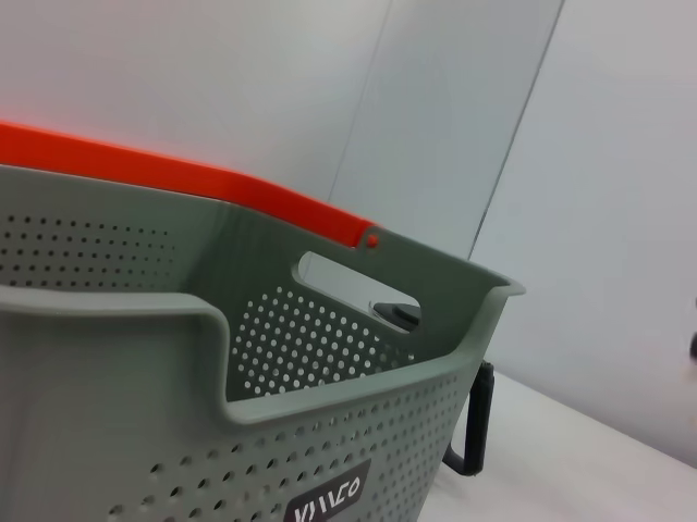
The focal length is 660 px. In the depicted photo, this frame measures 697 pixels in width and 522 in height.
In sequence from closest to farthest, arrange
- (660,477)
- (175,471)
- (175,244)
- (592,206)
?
(175,471), (175,244), (660,477), (592,206)

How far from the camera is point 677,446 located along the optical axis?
2.739ft

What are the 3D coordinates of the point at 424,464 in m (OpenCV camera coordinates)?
(0.045, 0.110, 0.365)

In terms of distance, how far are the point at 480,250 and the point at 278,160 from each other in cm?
48.0

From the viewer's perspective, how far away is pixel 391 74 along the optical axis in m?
0.646

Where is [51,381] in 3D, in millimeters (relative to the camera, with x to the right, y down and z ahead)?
(-63, 26, 147)

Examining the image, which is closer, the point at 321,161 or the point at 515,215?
the point at 321,161

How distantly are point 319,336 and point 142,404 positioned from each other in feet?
1.060

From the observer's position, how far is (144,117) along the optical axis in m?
0.443

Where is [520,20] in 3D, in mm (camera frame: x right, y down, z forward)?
(220, -302, 823)

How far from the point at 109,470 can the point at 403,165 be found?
0.590 m

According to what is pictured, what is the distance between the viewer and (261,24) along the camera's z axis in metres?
0.494

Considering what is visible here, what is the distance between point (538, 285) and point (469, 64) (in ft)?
1.076

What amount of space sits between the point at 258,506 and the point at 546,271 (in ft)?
2.478

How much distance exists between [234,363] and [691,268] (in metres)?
0.602

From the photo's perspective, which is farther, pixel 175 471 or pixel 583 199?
pixel 583 199

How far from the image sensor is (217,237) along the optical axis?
20.15 inches

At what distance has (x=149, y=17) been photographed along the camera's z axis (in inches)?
16.48

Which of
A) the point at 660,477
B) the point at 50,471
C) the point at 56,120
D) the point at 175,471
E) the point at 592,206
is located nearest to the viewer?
the point at 50,471

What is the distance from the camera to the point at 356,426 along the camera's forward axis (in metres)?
0.268

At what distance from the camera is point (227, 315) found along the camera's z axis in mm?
521

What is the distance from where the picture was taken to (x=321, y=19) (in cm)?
54.2
